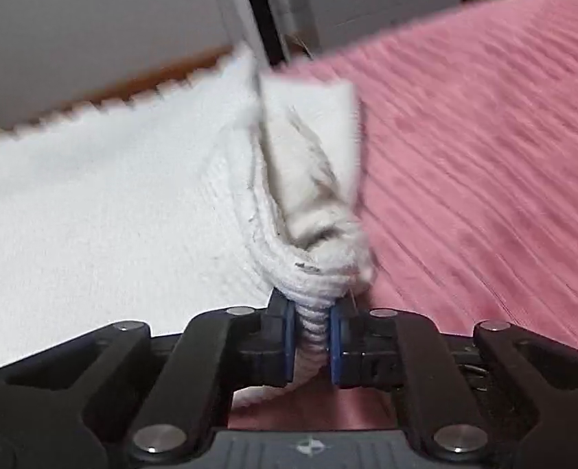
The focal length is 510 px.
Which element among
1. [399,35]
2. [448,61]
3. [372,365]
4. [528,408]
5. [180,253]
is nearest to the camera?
[528,408]

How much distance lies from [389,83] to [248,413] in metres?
0.204

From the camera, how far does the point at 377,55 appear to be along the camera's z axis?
1.004ft

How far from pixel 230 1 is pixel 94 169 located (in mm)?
1405

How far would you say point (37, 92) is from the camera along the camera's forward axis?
1.571m

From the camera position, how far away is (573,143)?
196mm

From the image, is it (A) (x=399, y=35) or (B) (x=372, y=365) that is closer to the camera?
(B) (x=372, y=365)

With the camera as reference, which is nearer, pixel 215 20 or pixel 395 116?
pixel 395 116

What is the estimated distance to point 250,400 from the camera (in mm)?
139

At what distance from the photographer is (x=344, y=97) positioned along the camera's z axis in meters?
0.259

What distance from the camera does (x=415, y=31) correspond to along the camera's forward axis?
1.038ft

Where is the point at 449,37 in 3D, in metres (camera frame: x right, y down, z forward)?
(0.102, -0.123, 0.295)

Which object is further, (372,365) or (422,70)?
(422,70)

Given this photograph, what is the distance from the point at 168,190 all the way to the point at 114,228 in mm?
28

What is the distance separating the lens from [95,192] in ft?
0.751

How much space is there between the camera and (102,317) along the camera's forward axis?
0.171m

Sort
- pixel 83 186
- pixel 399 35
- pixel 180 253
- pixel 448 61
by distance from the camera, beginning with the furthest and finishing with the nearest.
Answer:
pixel 399 35, pixel 448 61, pixel 83 186, pixel 180 253

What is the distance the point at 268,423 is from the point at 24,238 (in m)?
0.152

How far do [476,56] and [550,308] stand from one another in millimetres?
181

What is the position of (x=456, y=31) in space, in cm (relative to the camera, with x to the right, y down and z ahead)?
(10.8, -12.9, 29.8)

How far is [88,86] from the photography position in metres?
1.602

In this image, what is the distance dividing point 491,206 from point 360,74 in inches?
5.72

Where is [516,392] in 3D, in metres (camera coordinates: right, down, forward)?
(0.034, 0.025, 0.069)
